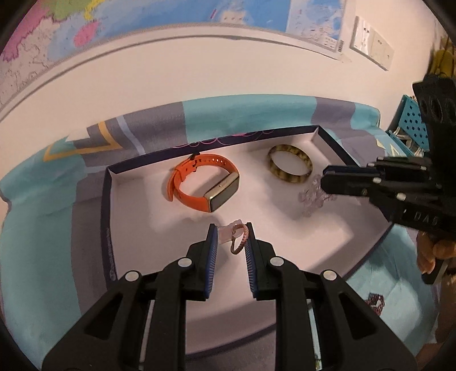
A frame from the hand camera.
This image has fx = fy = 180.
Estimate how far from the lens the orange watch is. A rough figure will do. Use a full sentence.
In this image, the depth of the orange watch is roughly 0.16 meters.

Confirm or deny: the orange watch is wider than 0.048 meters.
yes

